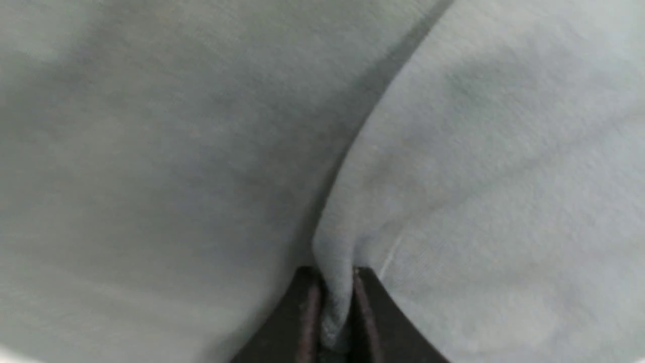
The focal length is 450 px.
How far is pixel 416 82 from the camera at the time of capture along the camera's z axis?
0.320 feet

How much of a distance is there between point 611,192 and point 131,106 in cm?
11.5

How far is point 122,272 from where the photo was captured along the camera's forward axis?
11.6cm

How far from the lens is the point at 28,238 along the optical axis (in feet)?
0.36

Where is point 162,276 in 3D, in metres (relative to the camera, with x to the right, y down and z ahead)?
(-0.042, 0.023, 0.117)

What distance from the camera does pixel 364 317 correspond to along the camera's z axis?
0.09 m

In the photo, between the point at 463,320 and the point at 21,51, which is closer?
the point at 21,51

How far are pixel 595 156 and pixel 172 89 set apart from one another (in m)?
0.10

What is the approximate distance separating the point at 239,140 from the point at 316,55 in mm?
26

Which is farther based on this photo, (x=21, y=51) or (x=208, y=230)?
(x=208, y=230)

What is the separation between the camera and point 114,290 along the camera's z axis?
0.388 ft

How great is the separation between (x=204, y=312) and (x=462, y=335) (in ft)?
0.23

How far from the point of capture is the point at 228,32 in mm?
93

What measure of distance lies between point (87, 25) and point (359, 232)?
0.07m

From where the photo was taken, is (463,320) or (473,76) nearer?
(473,76)

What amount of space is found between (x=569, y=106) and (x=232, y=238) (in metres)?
0.08

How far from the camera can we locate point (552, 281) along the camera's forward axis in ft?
0.41

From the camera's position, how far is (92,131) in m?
0.10

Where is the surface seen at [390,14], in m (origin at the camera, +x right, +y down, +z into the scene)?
(0.013, -0.035, 0.094)

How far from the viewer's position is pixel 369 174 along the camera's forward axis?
0.10 m

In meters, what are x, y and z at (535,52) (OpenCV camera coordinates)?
(0.044, -0.028, 0.096)
